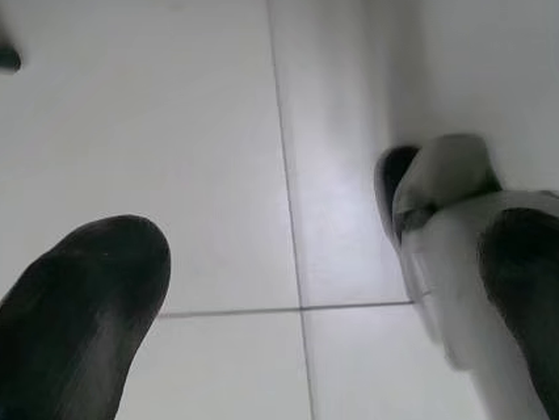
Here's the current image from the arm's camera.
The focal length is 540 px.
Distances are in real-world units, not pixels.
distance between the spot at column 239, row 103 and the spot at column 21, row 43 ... 27.6 centimeters.
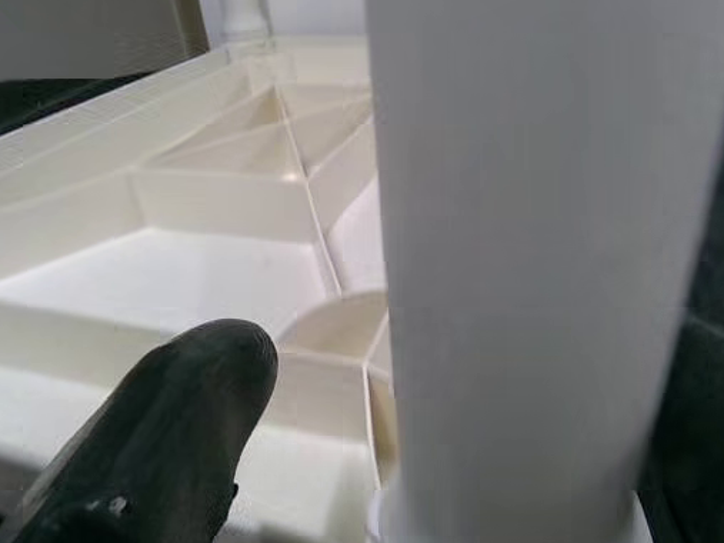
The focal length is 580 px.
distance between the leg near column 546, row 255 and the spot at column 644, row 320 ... 1.2 centimeters.
